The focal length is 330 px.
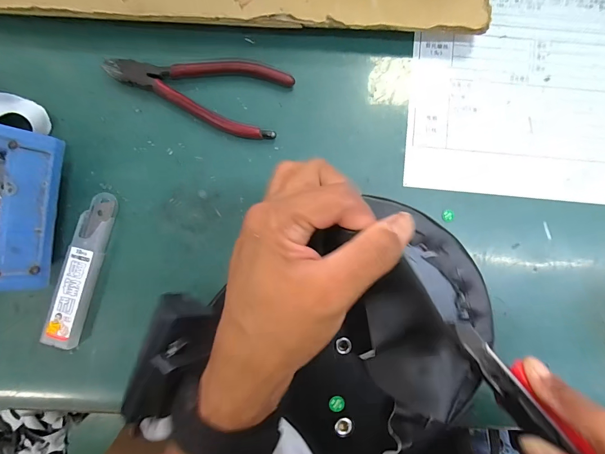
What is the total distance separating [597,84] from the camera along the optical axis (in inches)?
11.09

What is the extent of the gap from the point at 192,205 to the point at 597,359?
356 millimetres

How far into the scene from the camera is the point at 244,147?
11.12 inches

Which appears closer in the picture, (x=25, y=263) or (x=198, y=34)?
(x=25, y=263)

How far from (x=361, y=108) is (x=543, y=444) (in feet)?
0.86

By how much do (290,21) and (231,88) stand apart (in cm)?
7.2

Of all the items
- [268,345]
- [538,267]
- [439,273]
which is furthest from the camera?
[538,267]

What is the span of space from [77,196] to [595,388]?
17.86 inches

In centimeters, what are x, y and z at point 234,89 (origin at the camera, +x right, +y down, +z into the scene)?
(-5.8, -11.8, 28.2)

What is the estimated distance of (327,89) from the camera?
287 millimetres

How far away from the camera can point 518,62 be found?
283mm

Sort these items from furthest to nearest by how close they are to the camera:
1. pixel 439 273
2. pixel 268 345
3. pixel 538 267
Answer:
pixel 538 267 > pixel 439 273 > pixel 268 345

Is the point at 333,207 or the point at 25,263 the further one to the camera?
the point at 25,263

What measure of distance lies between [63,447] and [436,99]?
1.28m

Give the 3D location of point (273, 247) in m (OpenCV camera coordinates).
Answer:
(-0.013, 0.009, 0.144)

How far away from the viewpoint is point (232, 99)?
0.924 ft

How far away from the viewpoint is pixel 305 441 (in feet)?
0.73

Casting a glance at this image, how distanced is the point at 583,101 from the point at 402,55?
0.522 feet

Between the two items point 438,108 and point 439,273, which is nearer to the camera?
point 439,273

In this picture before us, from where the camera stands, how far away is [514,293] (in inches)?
10.67

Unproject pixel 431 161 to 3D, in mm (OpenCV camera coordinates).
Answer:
(109, -56, 280)

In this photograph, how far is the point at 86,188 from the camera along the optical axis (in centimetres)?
28.2

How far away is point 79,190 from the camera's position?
281 millimetres
